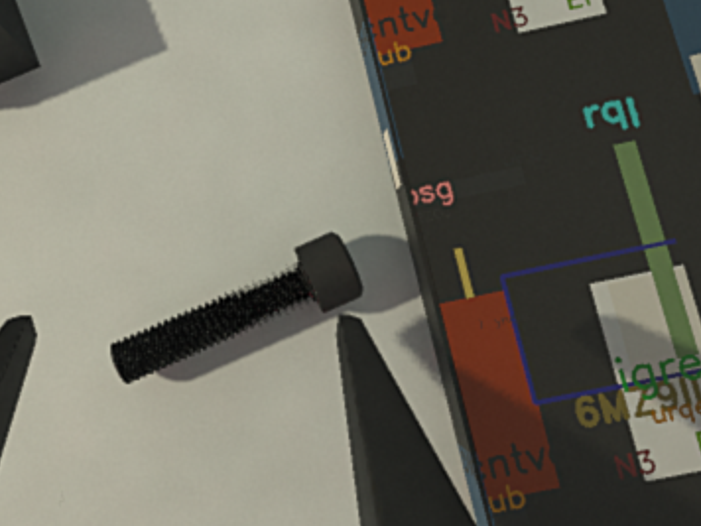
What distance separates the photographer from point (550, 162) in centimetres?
14.1

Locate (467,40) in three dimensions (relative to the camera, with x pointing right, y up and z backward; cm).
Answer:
(2.5, 4.8, -14.1)

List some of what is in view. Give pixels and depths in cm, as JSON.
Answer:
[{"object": "book", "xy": [654, 264], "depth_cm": 14.1}, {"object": "bolt", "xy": [223, 318], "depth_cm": 13.1}]

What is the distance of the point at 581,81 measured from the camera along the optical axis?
0.143 m

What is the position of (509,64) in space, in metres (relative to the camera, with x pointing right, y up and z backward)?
(0.033, 0.043, -0.142)

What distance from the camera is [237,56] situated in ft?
0.485

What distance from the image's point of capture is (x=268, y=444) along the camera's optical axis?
0.141 m

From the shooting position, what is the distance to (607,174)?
14.2 centimetres

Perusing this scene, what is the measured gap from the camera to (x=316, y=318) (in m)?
0.144

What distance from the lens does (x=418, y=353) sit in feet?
0.479

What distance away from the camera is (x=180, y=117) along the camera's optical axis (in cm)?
14.5

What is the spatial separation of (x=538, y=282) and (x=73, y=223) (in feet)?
0.339
